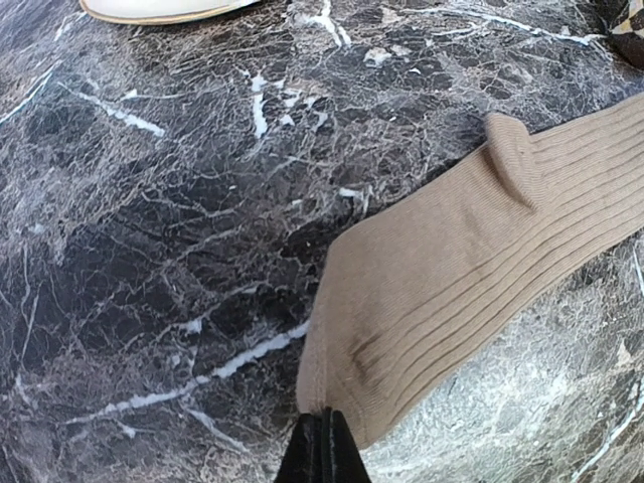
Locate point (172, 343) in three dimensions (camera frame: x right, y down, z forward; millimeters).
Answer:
(-67, 48, 150)

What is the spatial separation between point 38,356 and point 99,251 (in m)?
0.080

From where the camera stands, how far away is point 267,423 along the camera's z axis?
0.466ft

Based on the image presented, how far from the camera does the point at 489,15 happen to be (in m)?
0.173

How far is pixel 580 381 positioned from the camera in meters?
0.136

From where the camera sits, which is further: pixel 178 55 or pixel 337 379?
pixel 178 55

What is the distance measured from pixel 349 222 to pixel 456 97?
9.2cm

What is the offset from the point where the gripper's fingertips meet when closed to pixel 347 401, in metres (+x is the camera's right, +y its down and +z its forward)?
(0.012, 0.015, 0.046)

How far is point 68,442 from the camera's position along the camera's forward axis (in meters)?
0.142

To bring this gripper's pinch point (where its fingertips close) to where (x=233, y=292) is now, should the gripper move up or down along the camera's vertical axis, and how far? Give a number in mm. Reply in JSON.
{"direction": "up", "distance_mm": 32}

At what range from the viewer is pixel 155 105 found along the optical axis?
170 mm

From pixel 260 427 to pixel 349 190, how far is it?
0.384 feet

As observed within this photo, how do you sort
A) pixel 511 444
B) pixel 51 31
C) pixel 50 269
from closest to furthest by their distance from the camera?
1. pixel 511 444
2. pixel 50 269
3. pixel 51 31

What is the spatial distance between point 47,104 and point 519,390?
0.335m

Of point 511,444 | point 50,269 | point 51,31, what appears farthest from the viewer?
point 51,31

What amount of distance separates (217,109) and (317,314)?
115 millimetres

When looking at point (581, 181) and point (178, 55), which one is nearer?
point (581, 181)

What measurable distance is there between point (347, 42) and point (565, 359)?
208mm

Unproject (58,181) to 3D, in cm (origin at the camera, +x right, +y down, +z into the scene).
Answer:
(-15.4, -3.7, 16.7)

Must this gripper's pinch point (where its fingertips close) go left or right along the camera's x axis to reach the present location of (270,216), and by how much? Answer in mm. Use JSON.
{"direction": "left", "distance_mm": 22}

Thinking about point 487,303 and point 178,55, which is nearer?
point 487,303

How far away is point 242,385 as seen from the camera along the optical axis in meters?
0.145

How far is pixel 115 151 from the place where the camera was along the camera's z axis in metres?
0.167

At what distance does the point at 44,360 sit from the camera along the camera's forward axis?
5.90 inches

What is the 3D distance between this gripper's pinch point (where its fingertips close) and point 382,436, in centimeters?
6.4

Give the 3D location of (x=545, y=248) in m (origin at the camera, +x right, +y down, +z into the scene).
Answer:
(0.115, 0.003, 0.145)

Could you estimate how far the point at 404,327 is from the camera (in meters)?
0.142
